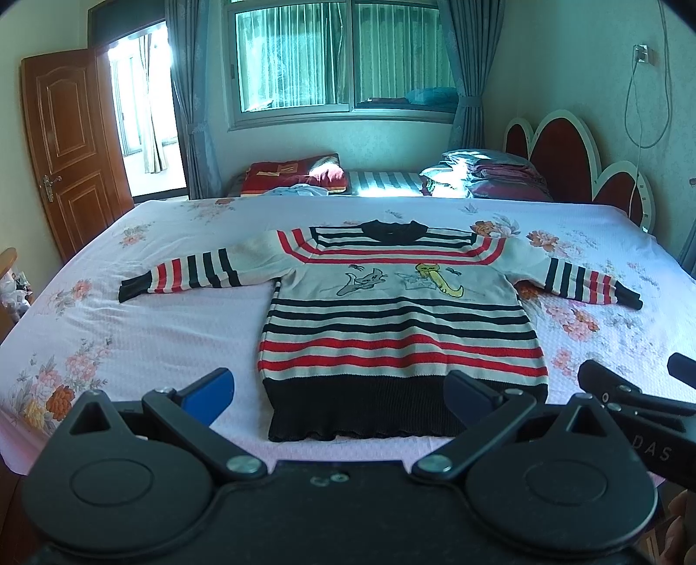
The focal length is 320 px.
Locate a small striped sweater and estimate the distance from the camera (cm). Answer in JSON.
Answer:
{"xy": [392, 321], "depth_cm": 49.3}

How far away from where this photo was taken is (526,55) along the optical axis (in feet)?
4.733

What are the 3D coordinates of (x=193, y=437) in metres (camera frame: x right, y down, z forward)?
(-0.036, 0.035, 0.069)

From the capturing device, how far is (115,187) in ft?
7.171

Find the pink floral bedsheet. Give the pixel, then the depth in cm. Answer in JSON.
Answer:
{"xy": [131, 330], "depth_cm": 47.7}

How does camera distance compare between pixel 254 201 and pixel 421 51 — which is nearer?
pixel 254 201

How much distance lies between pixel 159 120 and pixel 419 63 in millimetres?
3094

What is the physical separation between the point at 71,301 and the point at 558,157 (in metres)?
2.151

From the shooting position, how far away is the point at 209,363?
0.431m

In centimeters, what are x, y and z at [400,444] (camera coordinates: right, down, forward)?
(6.7, 16.7, 33.2)

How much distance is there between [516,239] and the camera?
2.249 feet

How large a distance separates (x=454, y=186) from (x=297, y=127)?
1206 millimetres

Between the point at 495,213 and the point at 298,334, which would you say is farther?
the point at 495,213

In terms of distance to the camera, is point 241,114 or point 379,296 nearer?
point 379,296

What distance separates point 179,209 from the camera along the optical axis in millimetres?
900

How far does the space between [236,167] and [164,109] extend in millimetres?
2107

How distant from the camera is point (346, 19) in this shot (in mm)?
1615

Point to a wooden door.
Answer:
[65,147]

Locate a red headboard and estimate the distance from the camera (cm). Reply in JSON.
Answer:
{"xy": [561, 156], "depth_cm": 135.1}

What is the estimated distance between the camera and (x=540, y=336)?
0.455 metres

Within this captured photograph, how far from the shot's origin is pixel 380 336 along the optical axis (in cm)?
47.1
